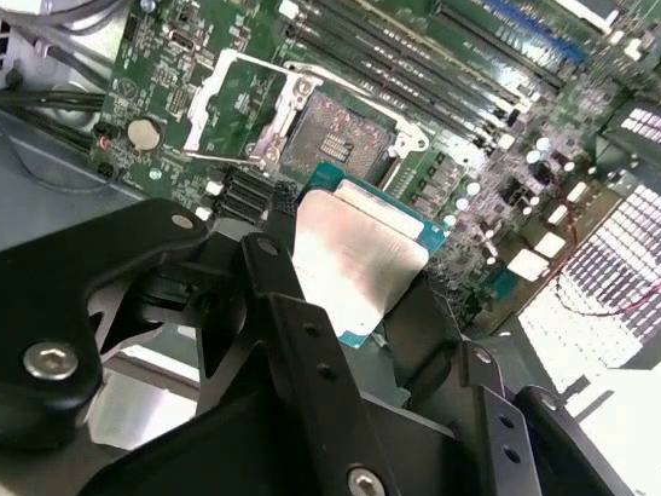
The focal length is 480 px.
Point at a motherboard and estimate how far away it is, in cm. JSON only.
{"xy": [468, 108], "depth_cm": 29.6}
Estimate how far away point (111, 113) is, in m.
0.306
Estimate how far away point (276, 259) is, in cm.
10.7
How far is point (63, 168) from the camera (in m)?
0.310
